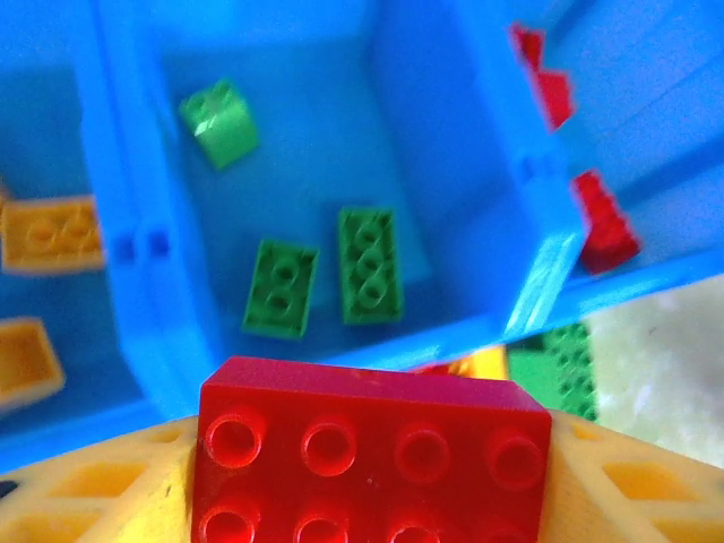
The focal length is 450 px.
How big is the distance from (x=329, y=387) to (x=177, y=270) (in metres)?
0.088

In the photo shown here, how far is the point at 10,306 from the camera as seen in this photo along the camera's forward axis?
0.746 ft

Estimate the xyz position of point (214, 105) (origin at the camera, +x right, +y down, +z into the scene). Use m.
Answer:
(-0.081, -0.091, 0.243)

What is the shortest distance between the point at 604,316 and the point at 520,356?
0.308 feet

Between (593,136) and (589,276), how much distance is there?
108 mm

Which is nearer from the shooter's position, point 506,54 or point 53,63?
point 506,54

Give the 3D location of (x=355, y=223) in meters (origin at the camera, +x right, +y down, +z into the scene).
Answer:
(-0.004, -0.027, 0.255)

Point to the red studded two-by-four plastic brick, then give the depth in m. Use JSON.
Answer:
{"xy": [368, 453], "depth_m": 0.075}

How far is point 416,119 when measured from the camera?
25.5 cm

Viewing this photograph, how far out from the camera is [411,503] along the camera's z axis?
0.248ft

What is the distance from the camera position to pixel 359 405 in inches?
2.95

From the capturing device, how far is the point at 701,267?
0.254m

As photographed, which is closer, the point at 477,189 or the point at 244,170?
the point at 477,189

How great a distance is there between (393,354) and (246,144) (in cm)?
15.2

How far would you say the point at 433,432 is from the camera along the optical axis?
0.075 meters

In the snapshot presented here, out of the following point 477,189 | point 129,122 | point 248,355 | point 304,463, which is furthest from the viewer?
point 248,355

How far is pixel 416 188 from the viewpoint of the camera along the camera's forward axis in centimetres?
27.8

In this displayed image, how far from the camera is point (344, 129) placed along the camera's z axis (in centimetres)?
28.9
